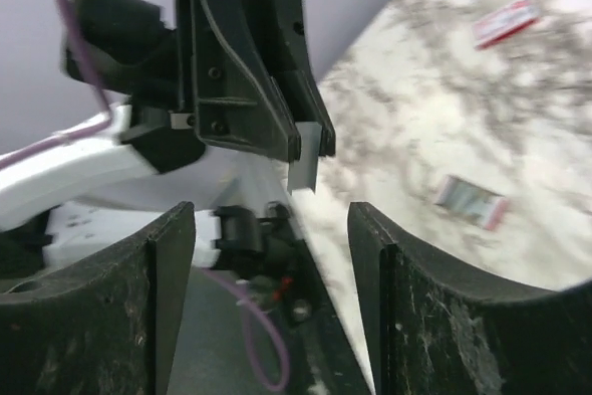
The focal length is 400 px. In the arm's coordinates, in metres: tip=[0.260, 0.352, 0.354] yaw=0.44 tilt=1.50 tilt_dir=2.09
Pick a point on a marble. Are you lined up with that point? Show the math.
Marble: pixel (510, 118)
Where the gripper would land, going straight down: (544, 324)
Gap right in the image ≈ 0.039 m (as if seen from straight overhead; perspective puts the point's pixel left of the landing spot)
Gap up in the image ≈ 0.212 m
Image right, in the arm's axes = (cos(yaw), sin(yaw)) = (cos(0.44), sin(0.44)) = (0.905, 0.426)
Image up, in the arm's axes = (-sin(yaw), cos(yaw)) = (-0.426, 0.905)
Move = gap right × image right + gap up × image up = 0.039 × (0.905, 0.426) + 0.212 × (-0.426, 0.905) = (-0.055, 0.208) m
Target = tip + move = (0.260, 0.352) + (-0.055, 0.208) = (0.205, 0.560) m
Distance to move = √((-0.055)² + 0.208²) = 0.215 m
Lined up (within 0.02 m)? 0.215 ≥ 0.02, so no
